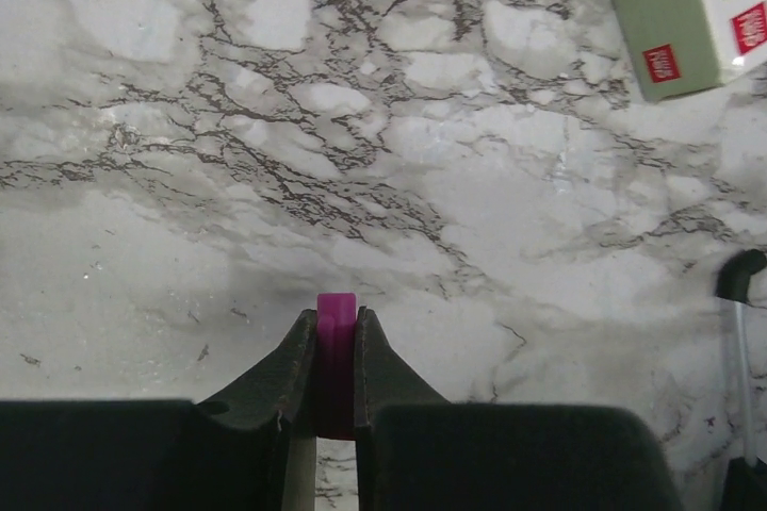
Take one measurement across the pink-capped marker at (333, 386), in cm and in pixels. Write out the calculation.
Real span ≈ 3.7 cm
Opposite edges: (332, 438), (336, 293)
Span in pixels = √((336 - 332)² + (438 - 293)²) = 145 px
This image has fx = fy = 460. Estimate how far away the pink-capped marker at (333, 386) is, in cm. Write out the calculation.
Distance from the camera = focal length × real span / span in pixels = 460 × 3.7 / 145 = 11.7 cm
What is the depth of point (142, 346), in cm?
16.0
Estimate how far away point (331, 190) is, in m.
0.16
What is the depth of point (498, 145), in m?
0.17
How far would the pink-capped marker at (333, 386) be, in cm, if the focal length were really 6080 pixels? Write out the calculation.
Distance from the camera = focal length × real span / span in pixels = 6080 × 3.7 / 145 = 155.1 cm
